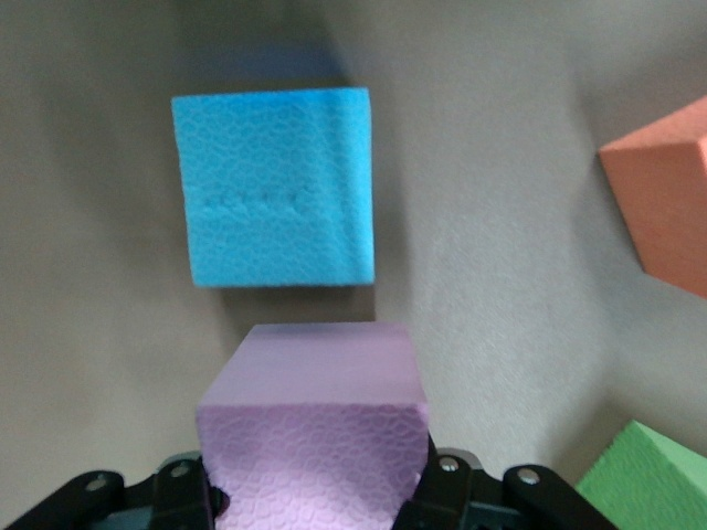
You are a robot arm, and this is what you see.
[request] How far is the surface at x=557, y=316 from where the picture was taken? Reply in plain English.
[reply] About 197 mm from the camera.
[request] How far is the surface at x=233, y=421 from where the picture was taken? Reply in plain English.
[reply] About 103 mm from the camera.
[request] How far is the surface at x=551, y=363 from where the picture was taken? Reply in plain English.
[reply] About 203 mm from the camera.
